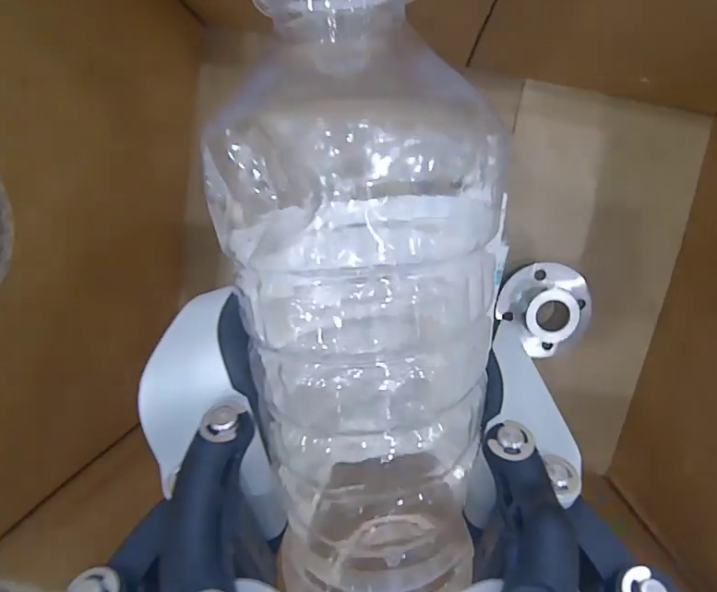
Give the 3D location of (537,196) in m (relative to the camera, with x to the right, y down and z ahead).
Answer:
(0.101, -0.056, 0.250)

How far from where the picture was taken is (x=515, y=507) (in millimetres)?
74

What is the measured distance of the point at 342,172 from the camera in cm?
8.0

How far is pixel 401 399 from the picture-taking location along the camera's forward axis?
0.090 m

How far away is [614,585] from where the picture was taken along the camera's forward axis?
0.209 feet

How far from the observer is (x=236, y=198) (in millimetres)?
86

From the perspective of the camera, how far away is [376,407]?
89 millimetres

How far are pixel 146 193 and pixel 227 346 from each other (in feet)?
0.482

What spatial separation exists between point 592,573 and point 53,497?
0.700 feet

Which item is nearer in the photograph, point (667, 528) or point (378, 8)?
point (378, 8)

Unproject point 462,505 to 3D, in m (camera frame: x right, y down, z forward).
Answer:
(0.024, 0.049, 0.099)

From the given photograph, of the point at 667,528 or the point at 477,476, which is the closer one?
the point at 477,476

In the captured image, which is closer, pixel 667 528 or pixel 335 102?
pixel 335 102

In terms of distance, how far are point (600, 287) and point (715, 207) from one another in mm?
71

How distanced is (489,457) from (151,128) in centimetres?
21.0

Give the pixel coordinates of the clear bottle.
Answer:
[353,207]

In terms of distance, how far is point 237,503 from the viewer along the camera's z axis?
79 millimetres

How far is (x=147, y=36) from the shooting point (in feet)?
0.654
